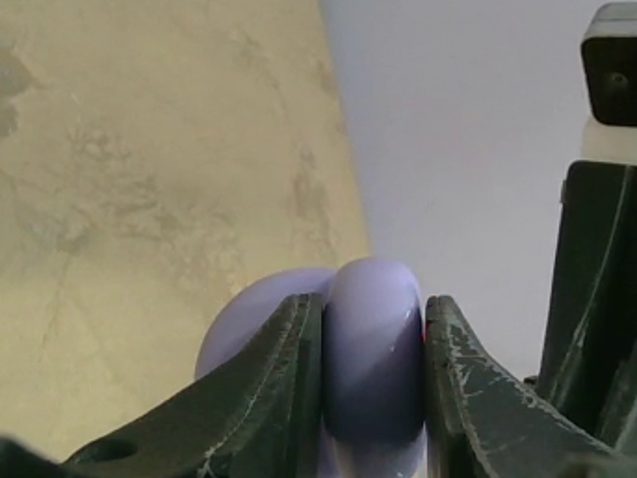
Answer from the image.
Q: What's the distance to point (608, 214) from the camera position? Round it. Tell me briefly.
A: About 23 cm.
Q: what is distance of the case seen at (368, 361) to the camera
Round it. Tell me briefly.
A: It's 13 cm away.
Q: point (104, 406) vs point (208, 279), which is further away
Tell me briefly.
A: It's point (208, 279).
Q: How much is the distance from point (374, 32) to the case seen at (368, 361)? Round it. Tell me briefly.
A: That's roughly 78 cm.
